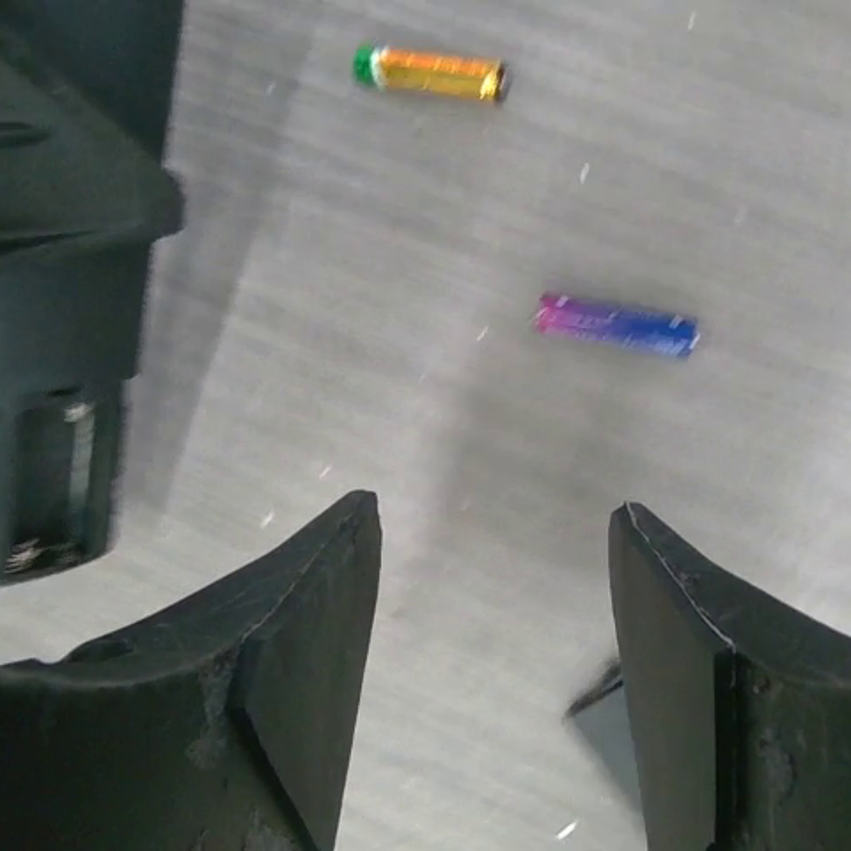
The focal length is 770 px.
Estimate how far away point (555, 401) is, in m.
0.22
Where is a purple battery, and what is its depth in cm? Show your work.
Position in the image: (573, 318)
Endpoints: (537, 311), (698, 339)
Size in pixels = sqrt((698 - 537)^2 + (339 - 311)^2) = 163 px
True size ≈ 4.5 cm
Depth = focal length * true size / size in pixels = 770 * 4.5 / 163 = 21.3 cm
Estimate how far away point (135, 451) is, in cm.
23.6
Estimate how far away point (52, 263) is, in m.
0.16
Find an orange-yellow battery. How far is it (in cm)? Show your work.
Position in the image: (468, 78)
Endpoints: (355, 63), (510, 82)
Size in pixels = sqrt((510 - 355)^2 + (82 - 63)^2) = 156 px
True size ≈ 4.4 cm
Depth = focal length * true size / size in pixels = 770 * 4.4 / 156 = 21.7 cm
